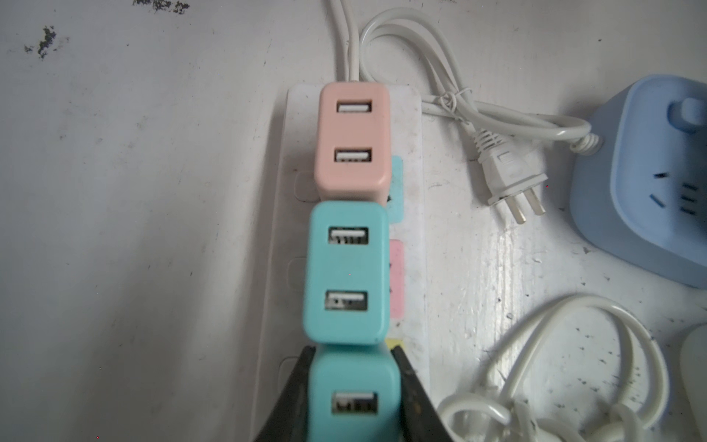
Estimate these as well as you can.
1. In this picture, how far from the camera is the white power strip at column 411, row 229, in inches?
4.8in
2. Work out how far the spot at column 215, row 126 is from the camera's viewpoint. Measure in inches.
6.8in
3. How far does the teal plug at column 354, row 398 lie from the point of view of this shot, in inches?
2.6in
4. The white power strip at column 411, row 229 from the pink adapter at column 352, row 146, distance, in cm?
5.7cm
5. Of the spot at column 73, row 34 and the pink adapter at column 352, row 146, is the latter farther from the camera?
no
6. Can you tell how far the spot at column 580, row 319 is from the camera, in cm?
13.9cm
